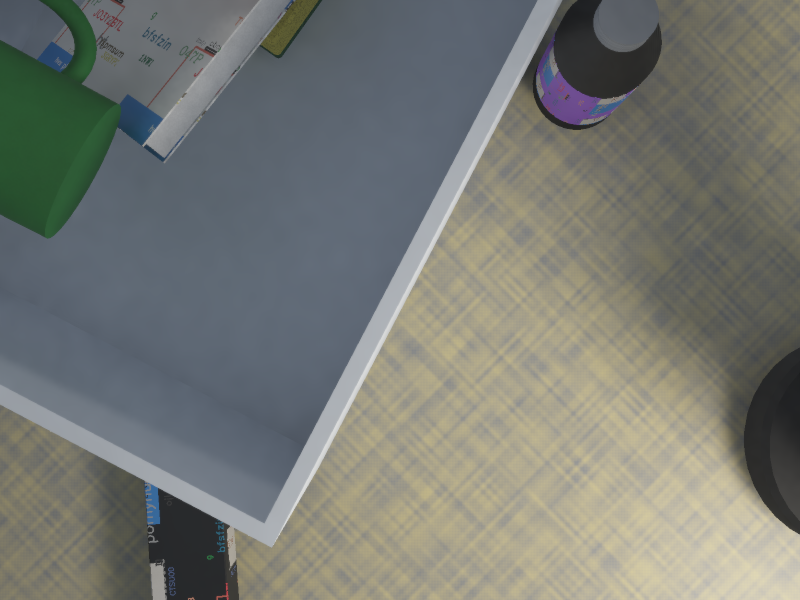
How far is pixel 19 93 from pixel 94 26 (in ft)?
0.439

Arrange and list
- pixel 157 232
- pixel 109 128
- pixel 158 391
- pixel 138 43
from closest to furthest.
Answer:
pixel 109 128 < pixel 138 43 < pixel 158 391 < pixel 157 232

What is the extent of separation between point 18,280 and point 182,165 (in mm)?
127

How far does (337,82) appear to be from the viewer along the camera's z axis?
60.0 cm

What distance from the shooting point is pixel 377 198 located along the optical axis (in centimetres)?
59.8

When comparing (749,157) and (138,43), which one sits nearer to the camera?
(138,43)

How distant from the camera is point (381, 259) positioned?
1.957 ft

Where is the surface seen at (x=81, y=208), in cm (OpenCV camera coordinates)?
(-20.3, -5.8, 59.8)

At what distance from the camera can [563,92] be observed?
53.7 cm

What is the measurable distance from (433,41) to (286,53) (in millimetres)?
95

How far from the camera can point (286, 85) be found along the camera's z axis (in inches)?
23.61

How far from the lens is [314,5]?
59.2 centimetres

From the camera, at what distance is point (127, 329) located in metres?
0.595

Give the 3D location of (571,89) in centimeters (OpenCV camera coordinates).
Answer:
(9.6, -11.8, 52.4)

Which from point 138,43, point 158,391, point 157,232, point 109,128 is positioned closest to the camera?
point 109,128

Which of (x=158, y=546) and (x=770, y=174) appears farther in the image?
(x=770, y=174)

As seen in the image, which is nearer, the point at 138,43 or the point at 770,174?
the point at 138,43

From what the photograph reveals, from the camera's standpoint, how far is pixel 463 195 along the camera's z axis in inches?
23.65

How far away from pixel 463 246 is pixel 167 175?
0.639ft

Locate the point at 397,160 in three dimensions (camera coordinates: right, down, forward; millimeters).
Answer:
(-2, -89, 598)

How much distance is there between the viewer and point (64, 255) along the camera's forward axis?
0.597m

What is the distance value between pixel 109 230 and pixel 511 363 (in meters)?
0.270

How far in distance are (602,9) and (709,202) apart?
0.187 meters
